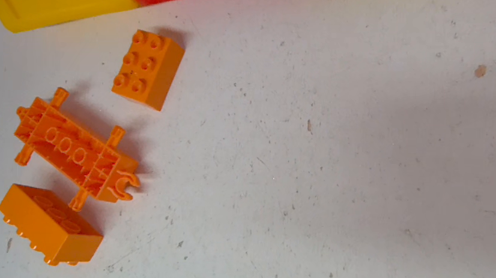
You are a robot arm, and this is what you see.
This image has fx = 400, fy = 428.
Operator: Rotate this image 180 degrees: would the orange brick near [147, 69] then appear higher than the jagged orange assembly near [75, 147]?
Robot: no
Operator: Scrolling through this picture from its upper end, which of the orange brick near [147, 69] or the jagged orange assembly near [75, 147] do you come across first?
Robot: the orange brick
